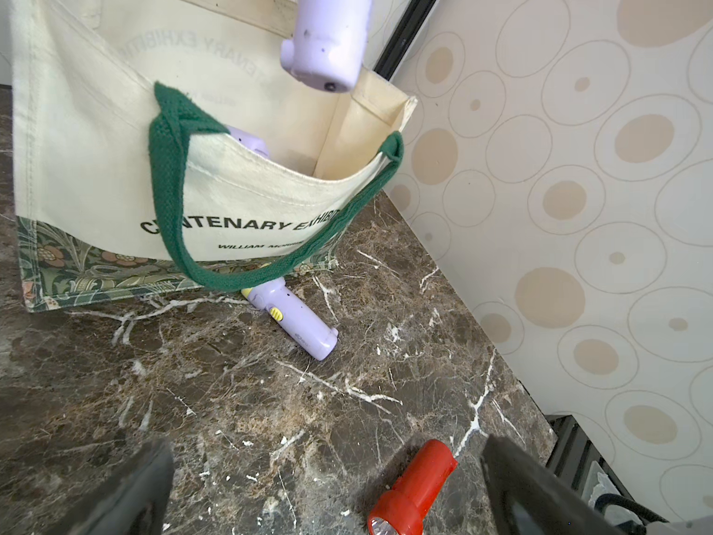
<question>To swap the places of the lilac flashlight at pixel (323, 53) and the green handle, which way in the image must the green handle move, left or right?</question>
<answer>right</answer>
<question>Reading this photo right to left, which comes first, the lilac flashlight at pixel (323, 53) or the green handle?</question>
<answer>the lilac flashlight</answer>
<question>If this image loads line by line from the bottom up, which of the green handle or the red flashlight at pixel (397, 515) appears on screen first?</question>
<answer>the red flashlight</answer>
